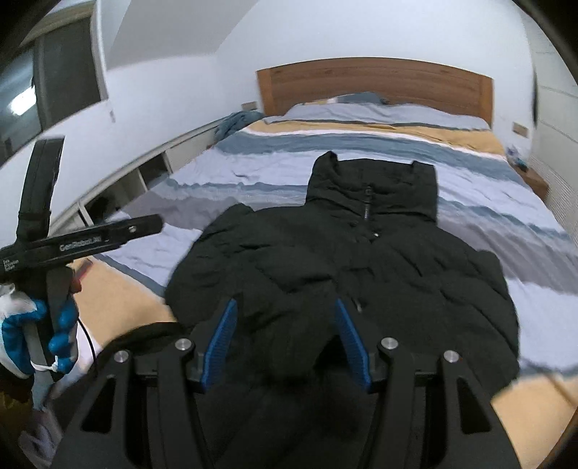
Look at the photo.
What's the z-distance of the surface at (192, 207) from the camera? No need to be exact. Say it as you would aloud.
Six hundred thirty-one millimetres.
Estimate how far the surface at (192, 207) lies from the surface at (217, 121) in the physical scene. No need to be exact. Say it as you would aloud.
One thousand five hundred seventy-nine millimetres.
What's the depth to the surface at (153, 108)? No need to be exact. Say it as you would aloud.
One thousand one hundred ninety-four millimetres.
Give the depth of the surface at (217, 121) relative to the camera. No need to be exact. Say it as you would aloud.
One thousand seven hundred eighty-seven millimetres.
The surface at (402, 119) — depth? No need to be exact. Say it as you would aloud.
One thousand thirty-three millimetres.
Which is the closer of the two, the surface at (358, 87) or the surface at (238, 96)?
The surface at (358, 87).
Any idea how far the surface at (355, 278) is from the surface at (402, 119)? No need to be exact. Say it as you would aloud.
One thousand two hundred millimetres.
